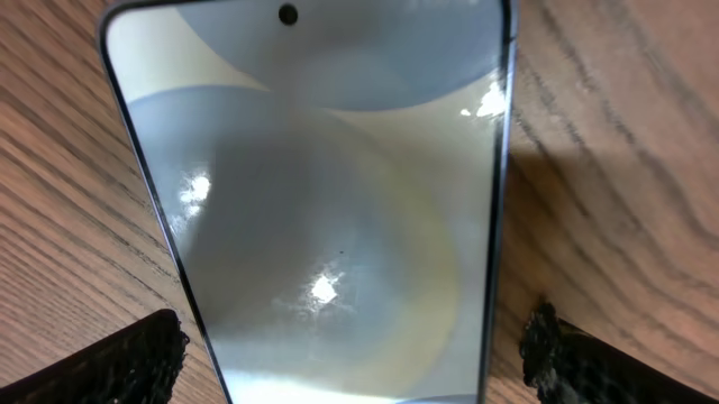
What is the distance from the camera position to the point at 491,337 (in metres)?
0.100

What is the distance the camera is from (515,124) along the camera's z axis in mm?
77

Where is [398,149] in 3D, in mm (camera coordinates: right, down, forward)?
(7, -10, 73)

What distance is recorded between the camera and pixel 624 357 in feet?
0.230

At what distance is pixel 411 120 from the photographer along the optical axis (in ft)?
0.230

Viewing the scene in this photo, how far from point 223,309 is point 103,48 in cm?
6.3

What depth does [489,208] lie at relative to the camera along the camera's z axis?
0.254ft

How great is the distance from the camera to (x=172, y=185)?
0.079 metres

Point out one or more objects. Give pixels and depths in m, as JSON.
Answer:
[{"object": "phone", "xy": [326, 192], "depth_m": 0.077}]

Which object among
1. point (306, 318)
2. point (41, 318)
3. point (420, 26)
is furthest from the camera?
point (41, 318)

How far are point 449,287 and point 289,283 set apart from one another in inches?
1.50

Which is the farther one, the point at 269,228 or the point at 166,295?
the point at 166,295

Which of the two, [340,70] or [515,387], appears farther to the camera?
[515,387]

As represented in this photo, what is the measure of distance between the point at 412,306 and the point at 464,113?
1.85 inches

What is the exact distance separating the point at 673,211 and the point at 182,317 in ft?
0.428

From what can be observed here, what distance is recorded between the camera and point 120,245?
0.099 meters

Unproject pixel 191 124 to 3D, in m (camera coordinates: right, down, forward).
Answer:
(-0.034, -0.016, 0.072)

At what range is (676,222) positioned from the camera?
0.083 meters
